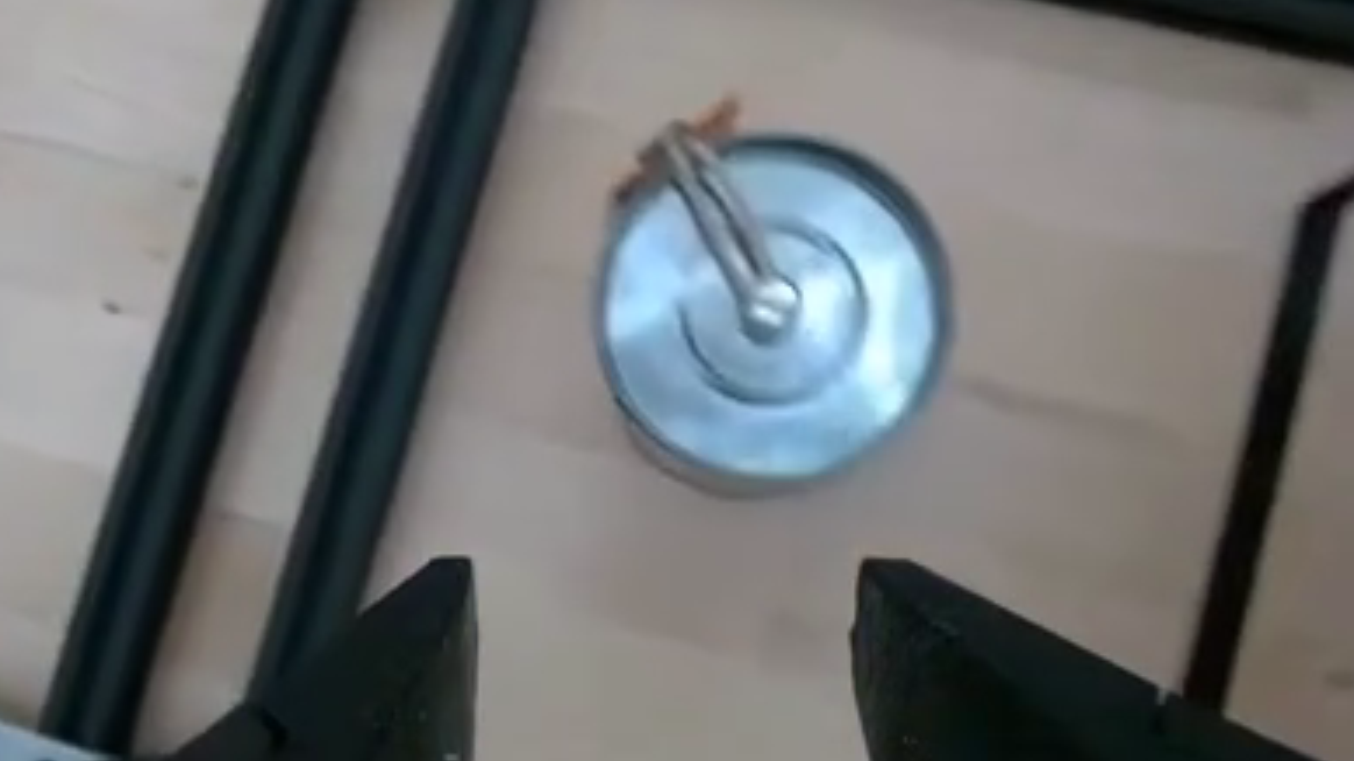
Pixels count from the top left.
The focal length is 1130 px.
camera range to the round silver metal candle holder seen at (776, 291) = 23.8cm
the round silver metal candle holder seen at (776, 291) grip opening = 7.6cm
